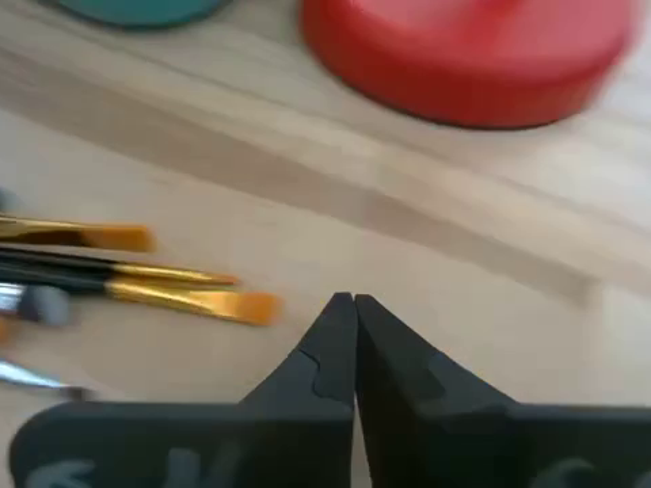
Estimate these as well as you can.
distance from camera to the surface at (563, 46) ... 0.162 metres
camera-nearest of the surface at (139, 373) and the surface at (453, 256) ... the surface at (139, 373)
the surface at (609, 246) depth value ... 0.149 metres
camera depth of the surface at (14, 111) ... 0.163 metres
the surface at (139, 373) → the surface at (609, 246) length ... 0.153 metres
the surface at (434, 73) distance from viewpoint ... 0.162 metres
